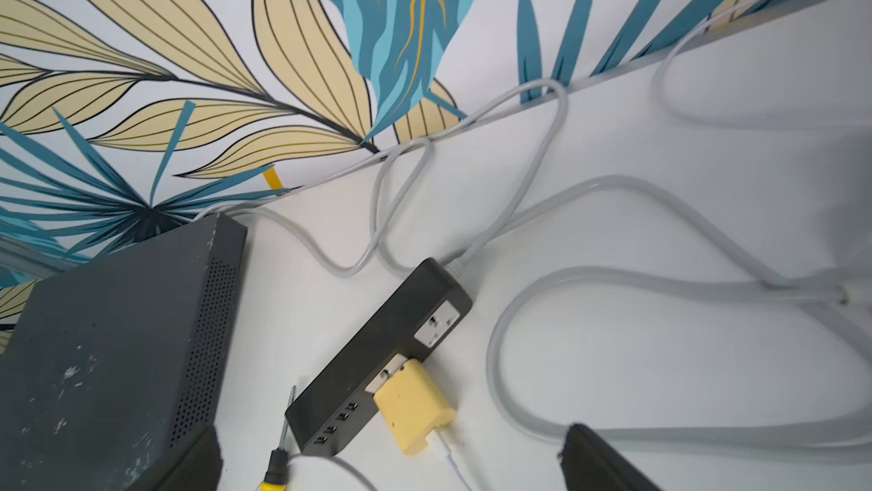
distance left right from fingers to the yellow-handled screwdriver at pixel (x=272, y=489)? 94 mm left
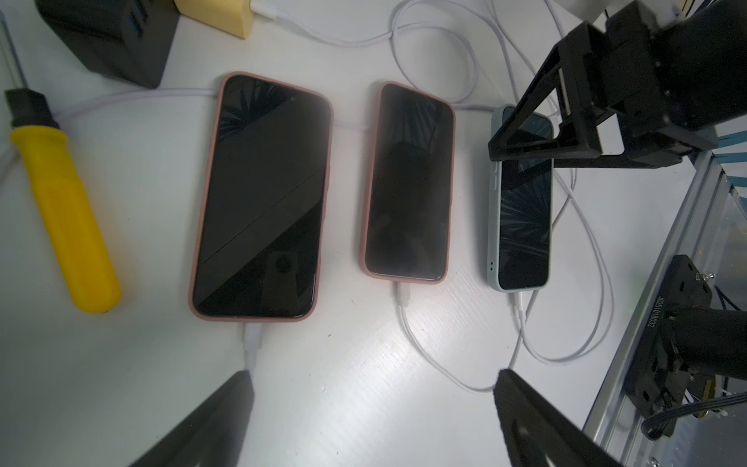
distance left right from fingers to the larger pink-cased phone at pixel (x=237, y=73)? 88 mm left
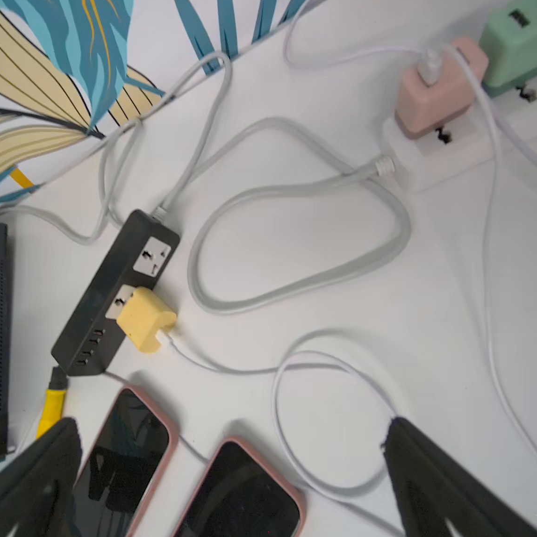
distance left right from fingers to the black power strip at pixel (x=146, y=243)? 85 mm left
